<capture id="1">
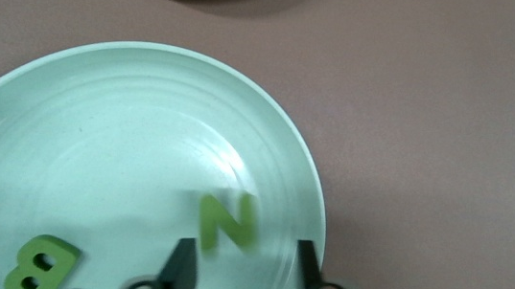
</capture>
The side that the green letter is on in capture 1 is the left.
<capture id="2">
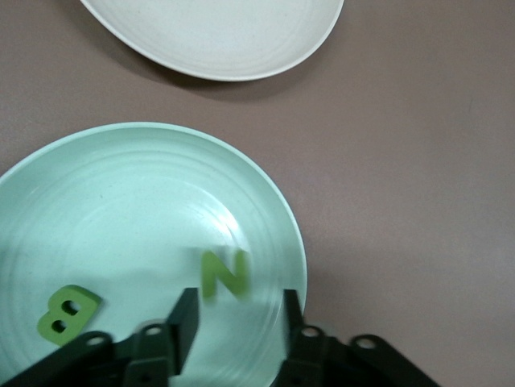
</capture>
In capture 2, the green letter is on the left.
